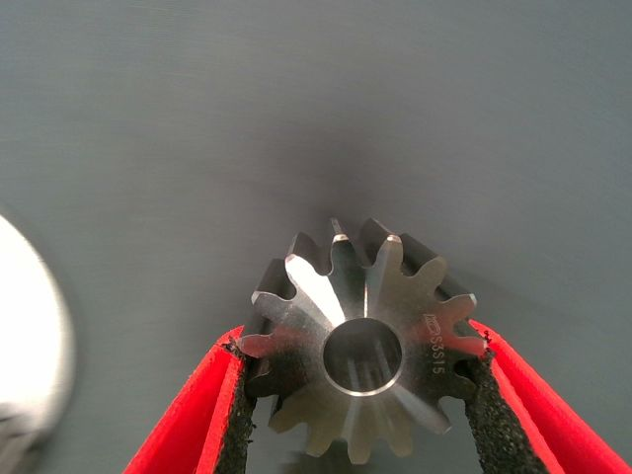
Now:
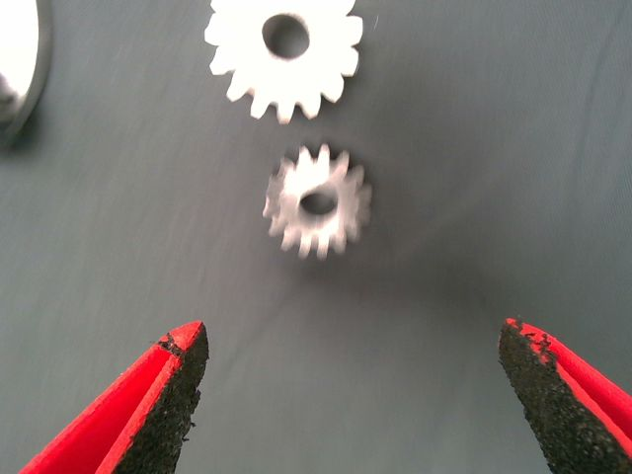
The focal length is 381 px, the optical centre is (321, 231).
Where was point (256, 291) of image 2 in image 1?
out of view
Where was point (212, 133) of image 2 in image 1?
hidden
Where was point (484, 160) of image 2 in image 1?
[465, 434]
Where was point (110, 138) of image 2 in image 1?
[131, 453]
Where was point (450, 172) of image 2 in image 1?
[439, 445]
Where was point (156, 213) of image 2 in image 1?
out of view
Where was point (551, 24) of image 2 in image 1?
[513, 345]
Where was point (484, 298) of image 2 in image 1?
out of view
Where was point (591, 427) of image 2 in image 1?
on the gripper
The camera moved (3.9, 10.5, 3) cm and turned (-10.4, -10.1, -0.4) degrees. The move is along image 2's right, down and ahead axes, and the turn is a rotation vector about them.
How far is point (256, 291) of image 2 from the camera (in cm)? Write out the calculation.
Same point in image 1: out of view, so can't triangulate
Estimated depth ≈ 19.6 cm
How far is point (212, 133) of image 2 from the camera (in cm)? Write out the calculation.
Same point in image 1: hidden, so can't triangulate
Estimated depth ≈ 16.5 cm
